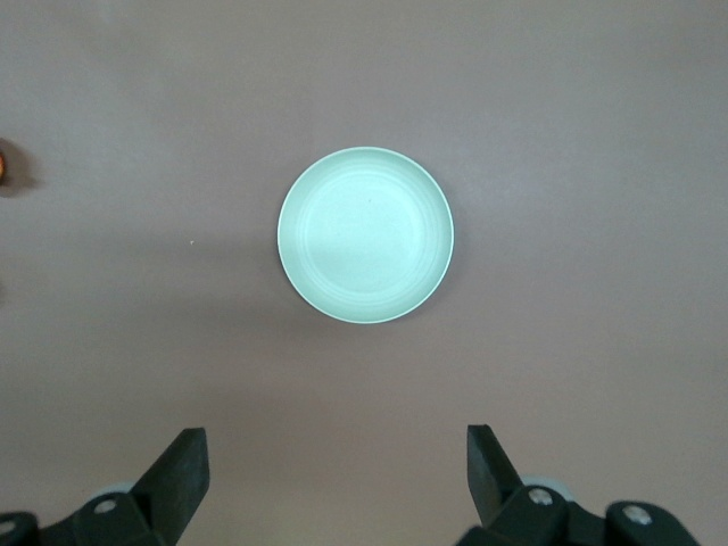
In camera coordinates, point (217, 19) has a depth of 0.557 m.
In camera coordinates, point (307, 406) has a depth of 0.620 m.
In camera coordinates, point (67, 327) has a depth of 0.621 m.
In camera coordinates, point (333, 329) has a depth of 0.604 m.
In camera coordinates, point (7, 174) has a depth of 0.596 m.
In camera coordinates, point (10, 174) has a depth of 0.596 m.
